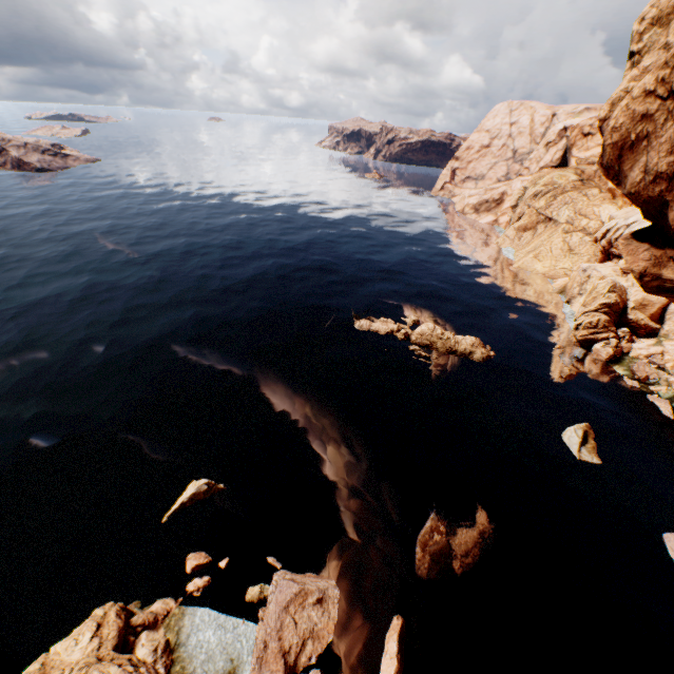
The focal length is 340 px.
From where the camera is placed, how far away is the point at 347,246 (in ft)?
229

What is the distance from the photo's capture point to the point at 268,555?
22364mm

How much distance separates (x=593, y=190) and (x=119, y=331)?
3349 inches

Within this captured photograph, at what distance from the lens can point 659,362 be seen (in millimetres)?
39704

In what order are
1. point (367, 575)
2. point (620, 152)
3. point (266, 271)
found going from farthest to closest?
point (266, 271) → point (367, 575) → point (620, 152)

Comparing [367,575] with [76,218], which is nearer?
[367,575]

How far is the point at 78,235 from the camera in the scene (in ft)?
213

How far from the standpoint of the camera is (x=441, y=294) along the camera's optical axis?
2146 inches

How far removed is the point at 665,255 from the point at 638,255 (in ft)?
4.46

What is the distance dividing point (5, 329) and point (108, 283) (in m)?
13.8

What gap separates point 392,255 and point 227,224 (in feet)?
125

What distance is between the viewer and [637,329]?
140ft

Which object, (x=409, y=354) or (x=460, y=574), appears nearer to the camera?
(x=460, y=574)

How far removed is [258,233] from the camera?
72474mm

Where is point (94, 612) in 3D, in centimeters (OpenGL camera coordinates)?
(-1303, -1477, -1821)

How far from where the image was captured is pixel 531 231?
71780 mm

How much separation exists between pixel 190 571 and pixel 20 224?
8114 centimetres

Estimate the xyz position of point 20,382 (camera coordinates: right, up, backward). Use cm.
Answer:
(-3121, -443, -3340)

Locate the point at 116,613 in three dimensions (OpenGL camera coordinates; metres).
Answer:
(-11.72, -14.69, -18.04)

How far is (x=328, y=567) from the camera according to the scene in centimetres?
2198

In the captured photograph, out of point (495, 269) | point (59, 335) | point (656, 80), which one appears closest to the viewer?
point (656, 80)

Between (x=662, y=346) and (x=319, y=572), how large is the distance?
152 feet
